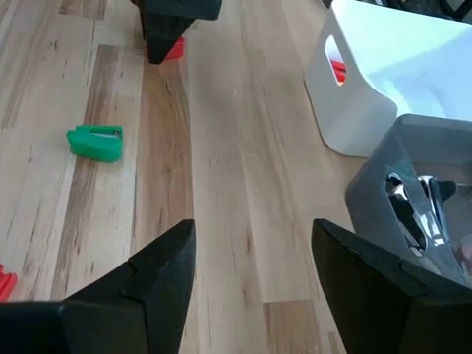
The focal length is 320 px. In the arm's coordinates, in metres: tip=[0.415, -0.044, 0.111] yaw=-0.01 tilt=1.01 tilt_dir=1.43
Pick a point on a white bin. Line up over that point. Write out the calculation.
White bin: at (415, 57)
Spot straight below the gripper: (207, 313)
Offset right in the image ≈ 0.226 m
Offset up in the image ≈ 0.279 m
Image right, in the arm's axes = (cos(yaw), sin(yaw)) = (cos(-0.01), sin(-0.01)) = (1.000, -0.010)
Image up, in the arm's axes = (-sin(yaw), cos(yaw)) = (0.010, 1.000)
Move = offset right × image right + offset up × image up = 0.226 × (1.000, -0.010) + 0.279 × (0.010, 1.000) = (0.229, 0.277) m
Target = tip + move = (0.415, -0.044) + (0.229, 0.277) = (0.644, 0.233) m
Distance to move = √(0.229² + 0.277²) = 0.359 m
Lined up before the move (within 0.02 m)? 0.359 ≥ 0.02, so no
